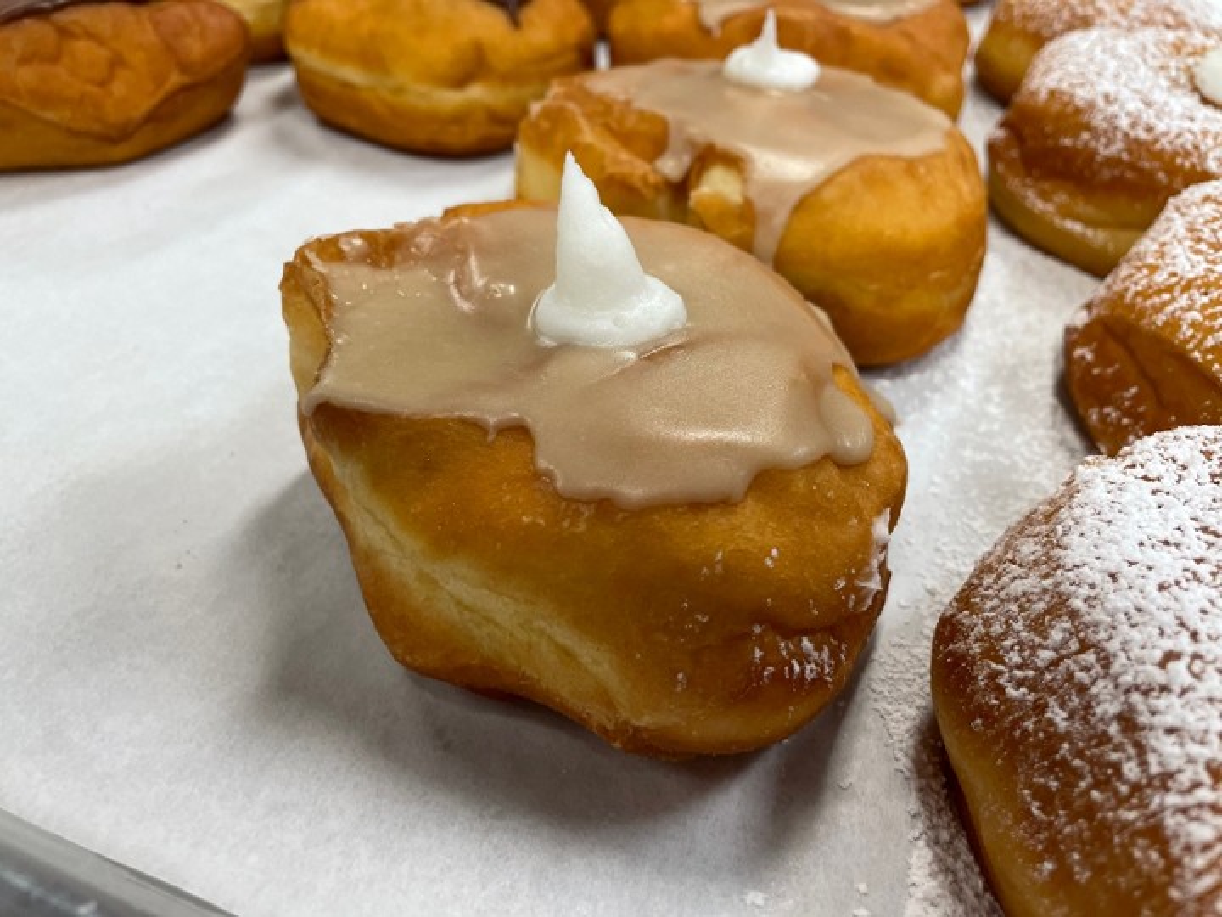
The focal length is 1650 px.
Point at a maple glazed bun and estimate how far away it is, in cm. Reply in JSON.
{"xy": [593, 562], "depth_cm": 22.7}
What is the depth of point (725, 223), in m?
0.303
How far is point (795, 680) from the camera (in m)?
0.232
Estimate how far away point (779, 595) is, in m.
0.229
